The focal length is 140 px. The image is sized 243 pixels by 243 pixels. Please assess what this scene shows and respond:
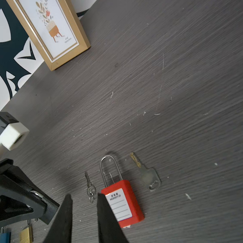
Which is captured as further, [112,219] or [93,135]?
[93,135]

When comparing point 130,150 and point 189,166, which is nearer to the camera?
point 189,166

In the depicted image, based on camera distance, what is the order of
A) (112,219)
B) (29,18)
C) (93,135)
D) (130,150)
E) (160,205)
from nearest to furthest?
(112,219) → (160,205) → (130,150) → (93,135) → (29,18)

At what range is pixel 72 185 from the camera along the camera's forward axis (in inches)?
9.25

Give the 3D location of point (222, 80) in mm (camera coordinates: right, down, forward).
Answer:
(112, -45, 197)

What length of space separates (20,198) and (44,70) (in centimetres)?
39.8

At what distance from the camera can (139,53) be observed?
0.864 feet

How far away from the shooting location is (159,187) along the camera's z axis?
0.605ft

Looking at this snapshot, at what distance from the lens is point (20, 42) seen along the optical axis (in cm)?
41.1

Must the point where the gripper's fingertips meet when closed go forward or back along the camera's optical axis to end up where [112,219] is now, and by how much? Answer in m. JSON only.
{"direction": "back", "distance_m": 0.022}

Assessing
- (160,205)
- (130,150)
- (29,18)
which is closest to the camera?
(160,205)

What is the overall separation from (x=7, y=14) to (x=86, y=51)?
0.292 meters

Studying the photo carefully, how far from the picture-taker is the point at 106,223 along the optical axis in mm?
66

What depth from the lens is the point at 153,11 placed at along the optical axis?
0.279 meters

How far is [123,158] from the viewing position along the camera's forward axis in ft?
0.701

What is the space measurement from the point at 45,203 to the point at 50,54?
352 mm

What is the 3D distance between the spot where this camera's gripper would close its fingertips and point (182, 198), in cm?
12.6

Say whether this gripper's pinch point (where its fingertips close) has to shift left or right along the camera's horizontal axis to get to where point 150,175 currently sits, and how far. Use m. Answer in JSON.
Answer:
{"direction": "right", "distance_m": 0.060}

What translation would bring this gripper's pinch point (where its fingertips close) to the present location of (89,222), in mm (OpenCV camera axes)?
(-24, 94, 113)

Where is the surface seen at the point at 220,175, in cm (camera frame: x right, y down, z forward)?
(9.6, 5.1, 16.9)

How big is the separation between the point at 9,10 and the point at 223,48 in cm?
52.5

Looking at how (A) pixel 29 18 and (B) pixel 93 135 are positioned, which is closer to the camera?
(B) pixel 93 135

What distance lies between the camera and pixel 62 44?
0.330m

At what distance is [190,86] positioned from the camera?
210 millimetres

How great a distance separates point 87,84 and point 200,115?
8.27 inches

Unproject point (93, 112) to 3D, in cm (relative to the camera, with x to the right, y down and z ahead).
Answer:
(-5.7, -1.6, 26.7)

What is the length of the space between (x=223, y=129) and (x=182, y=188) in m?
0.074
